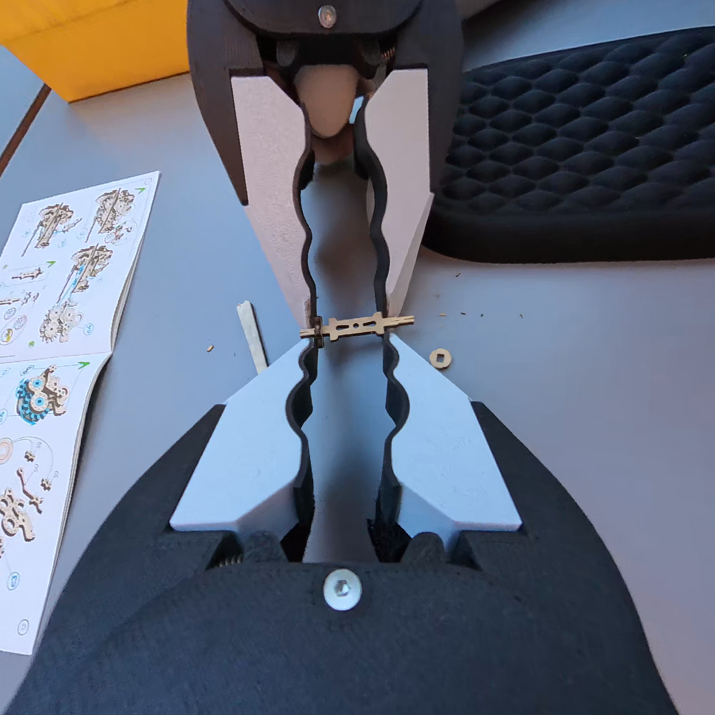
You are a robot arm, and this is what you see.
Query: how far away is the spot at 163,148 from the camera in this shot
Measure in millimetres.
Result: 265 mm
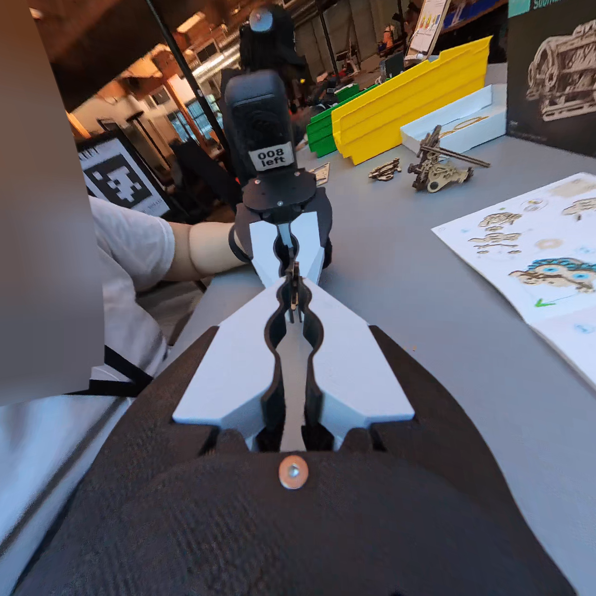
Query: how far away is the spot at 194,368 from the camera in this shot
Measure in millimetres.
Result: 78 mm
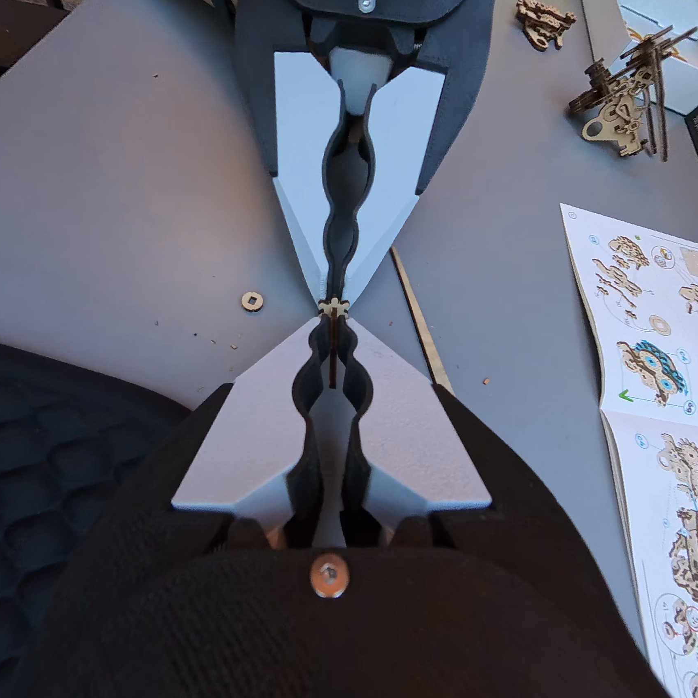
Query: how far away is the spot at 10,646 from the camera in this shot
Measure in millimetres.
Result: 88 mm
